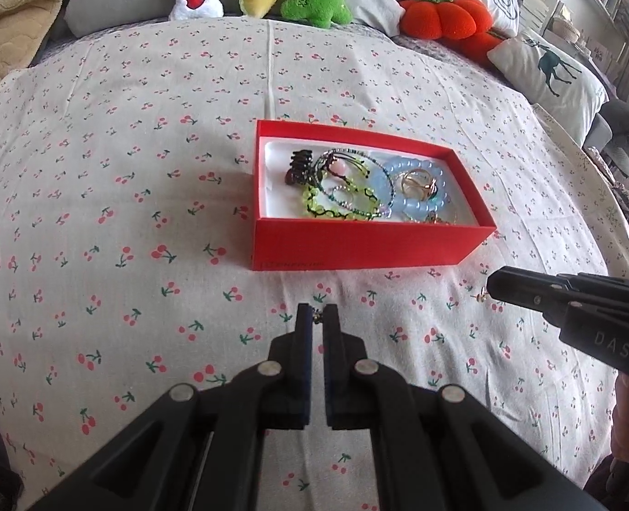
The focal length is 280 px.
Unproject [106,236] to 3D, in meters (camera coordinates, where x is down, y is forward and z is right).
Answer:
(-0.012, 0.164, -0.152)

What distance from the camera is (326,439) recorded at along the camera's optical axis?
137mm

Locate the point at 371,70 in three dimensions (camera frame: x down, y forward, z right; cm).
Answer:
(-27.2, 34.6, 8.5)

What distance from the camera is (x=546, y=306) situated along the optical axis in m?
0.108

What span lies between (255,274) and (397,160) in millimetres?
146

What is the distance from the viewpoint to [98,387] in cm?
11.9

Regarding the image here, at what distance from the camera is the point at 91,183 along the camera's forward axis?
185mm

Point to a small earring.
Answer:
(316,317)

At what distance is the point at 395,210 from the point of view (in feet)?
0.619

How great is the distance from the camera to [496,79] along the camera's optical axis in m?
0.568

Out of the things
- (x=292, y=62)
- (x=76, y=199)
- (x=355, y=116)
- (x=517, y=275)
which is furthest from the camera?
(x=292, y=62)

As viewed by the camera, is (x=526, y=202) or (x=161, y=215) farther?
(x=526, y=202)

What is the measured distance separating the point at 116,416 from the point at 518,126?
70.3 centimetres

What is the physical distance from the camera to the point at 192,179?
0.207m

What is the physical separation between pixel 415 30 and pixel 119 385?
3.114 ft

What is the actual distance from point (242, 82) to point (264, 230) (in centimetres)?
25.7

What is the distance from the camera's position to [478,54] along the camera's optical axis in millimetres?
588

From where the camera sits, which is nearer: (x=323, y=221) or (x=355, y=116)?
(x=323, y=221)
